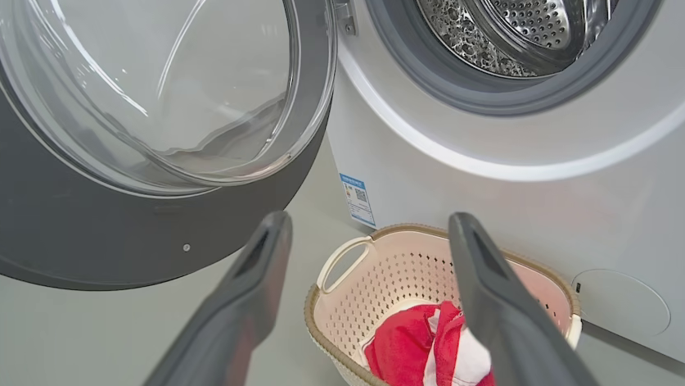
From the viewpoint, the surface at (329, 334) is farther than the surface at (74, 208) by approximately 199 mm.
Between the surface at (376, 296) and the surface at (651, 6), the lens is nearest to the surface at (651, 6).
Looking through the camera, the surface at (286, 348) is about 634 mm away.
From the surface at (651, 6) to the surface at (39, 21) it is 456 mm.
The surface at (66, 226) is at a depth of 308 mm.
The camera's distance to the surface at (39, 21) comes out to 270 mm.
